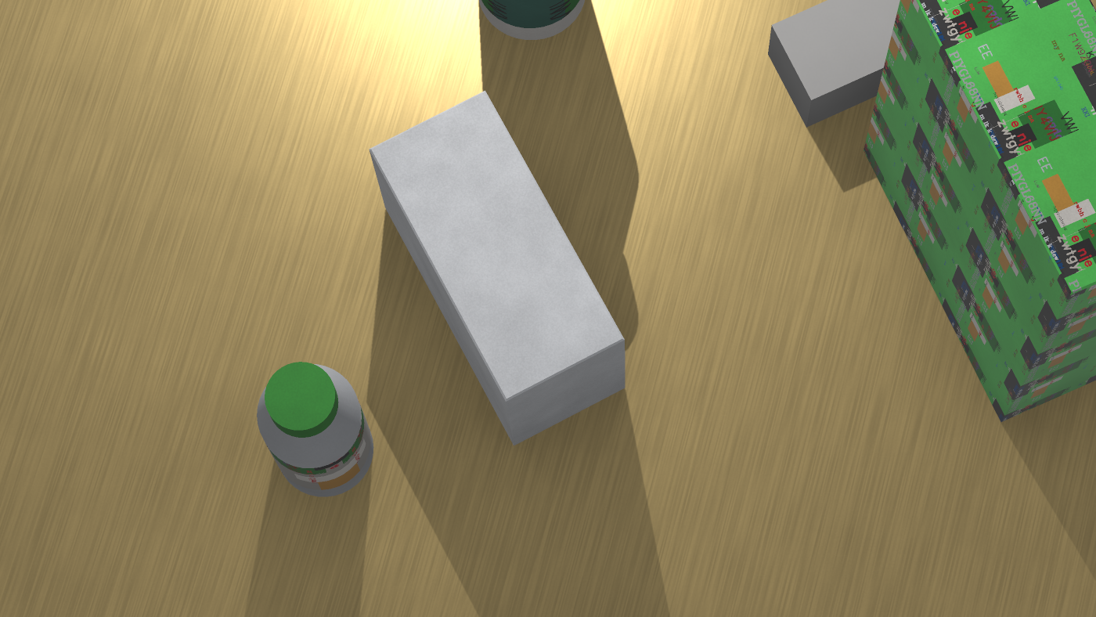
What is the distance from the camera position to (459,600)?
3.953ft

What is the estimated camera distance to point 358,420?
1162 mm

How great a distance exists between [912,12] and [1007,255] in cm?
10.7

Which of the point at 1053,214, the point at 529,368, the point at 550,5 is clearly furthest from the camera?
the point at 550,5

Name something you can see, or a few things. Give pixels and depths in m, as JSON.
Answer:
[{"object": "box", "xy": [500, 268], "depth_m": 1.162}]

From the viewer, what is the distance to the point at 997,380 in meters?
1.19

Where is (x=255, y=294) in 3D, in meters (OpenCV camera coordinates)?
(-0.136, -0.006, 1.249)

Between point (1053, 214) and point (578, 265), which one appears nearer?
point (1053, 214)

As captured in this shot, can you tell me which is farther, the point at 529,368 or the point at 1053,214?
the point at 529,368

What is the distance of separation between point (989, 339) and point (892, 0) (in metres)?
0.17

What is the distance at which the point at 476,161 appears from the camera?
3.859 ft

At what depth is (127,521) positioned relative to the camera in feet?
4.00

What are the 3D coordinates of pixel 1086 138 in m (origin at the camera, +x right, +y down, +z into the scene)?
(0.210, -0.066, 1.044)

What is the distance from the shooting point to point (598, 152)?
126.3 cm

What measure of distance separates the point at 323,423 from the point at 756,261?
23.3 centimetres

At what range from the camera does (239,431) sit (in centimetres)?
123.0

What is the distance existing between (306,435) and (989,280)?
297 mm

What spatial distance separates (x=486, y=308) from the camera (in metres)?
1.16
